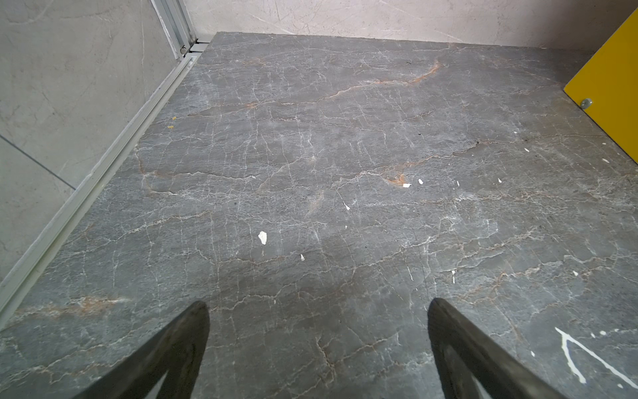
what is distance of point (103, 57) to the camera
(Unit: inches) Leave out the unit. 10.6
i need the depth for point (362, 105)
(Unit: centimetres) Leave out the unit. 26.3
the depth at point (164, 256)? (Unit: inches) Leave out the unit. 6.4
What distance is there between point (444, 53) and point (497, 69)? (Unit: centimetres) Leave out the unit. 7.3
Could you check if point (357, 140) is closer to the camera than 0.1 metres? Nope
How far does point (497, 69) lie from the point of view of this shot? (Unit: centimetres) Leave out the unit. 31.0
